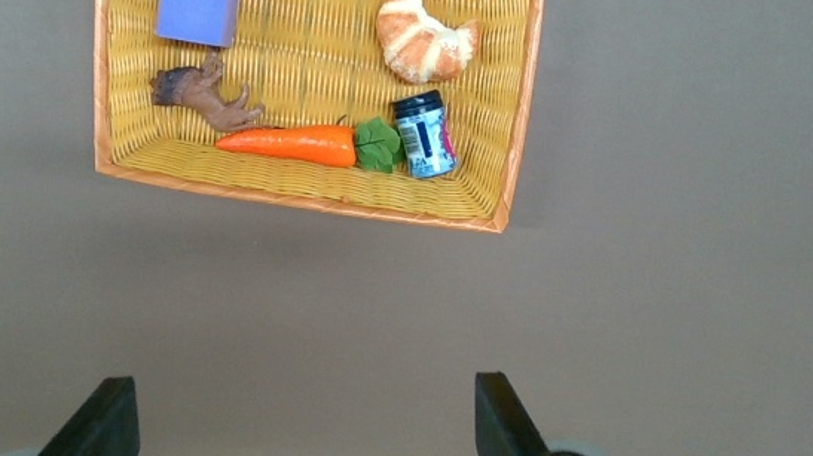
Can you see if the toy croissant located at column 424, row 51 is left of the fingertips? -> No
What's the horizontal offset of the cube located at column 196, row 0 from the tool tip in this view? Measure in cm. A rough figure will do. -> Left by 12 centimeters
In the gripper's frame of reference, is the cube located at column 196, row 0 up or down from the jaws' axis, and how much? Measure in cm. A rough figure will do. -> Up by 17 centimeters
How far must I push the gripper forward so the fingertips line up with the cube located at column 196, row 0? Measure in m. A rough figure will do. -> 0.38 meters
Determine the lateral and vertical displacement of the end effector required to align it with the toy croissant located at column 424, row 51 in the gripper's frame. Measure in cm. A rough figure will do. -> Right by 9 centimeters, then up by 13 centimeters
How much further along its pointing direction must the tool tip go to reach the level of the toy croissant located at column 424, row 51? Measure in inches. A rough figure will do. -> 15 inches
